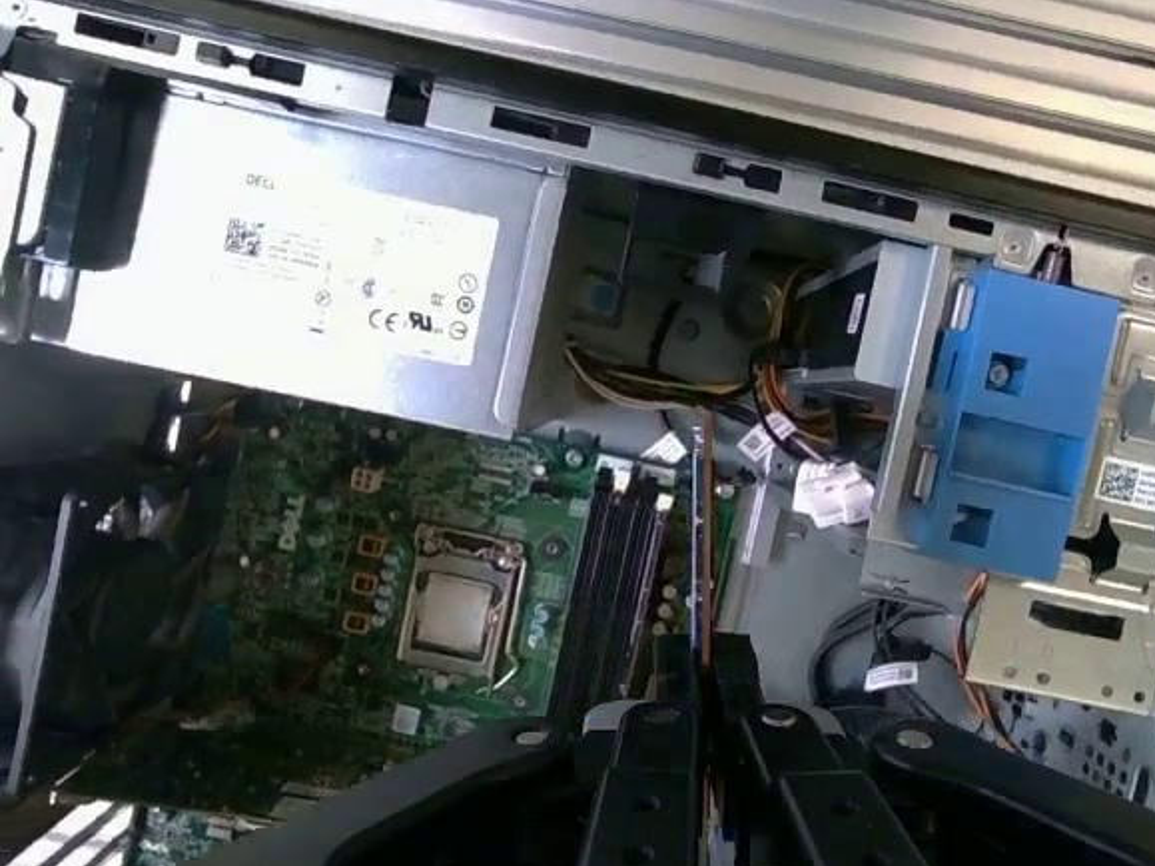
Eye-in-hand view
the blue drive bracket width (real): 45mm
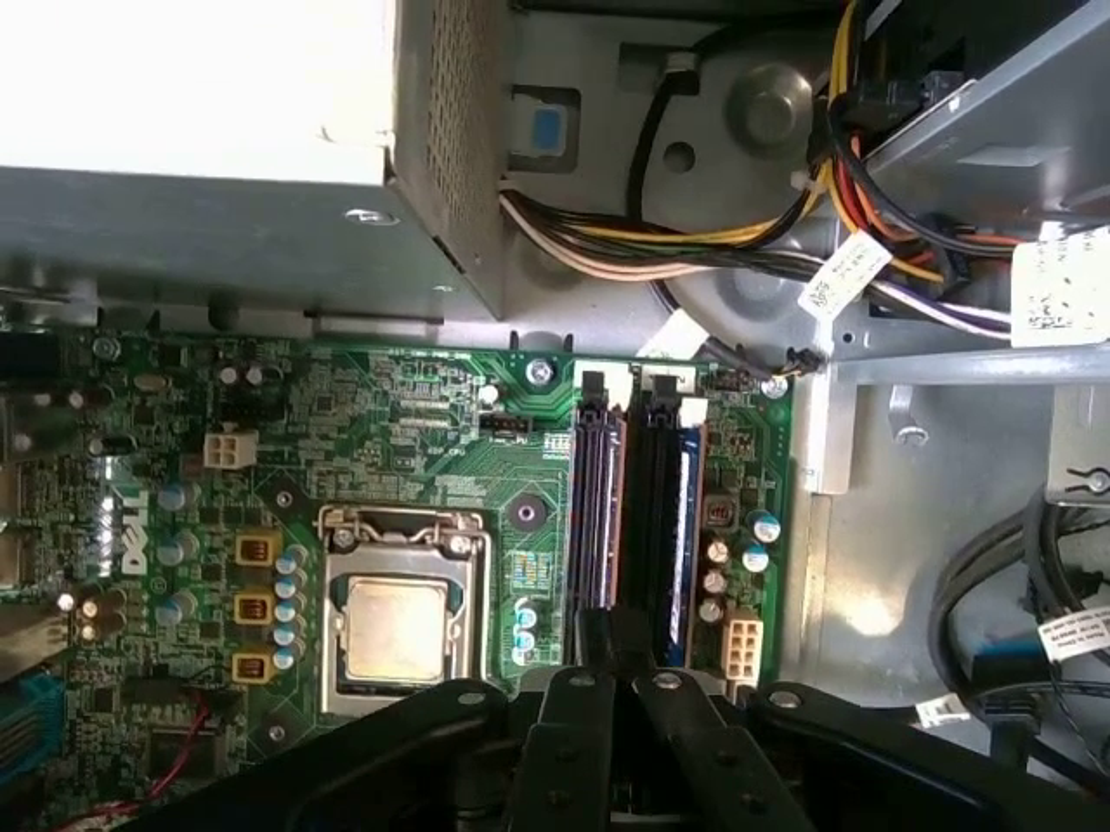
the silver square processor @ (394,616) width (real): 31mm
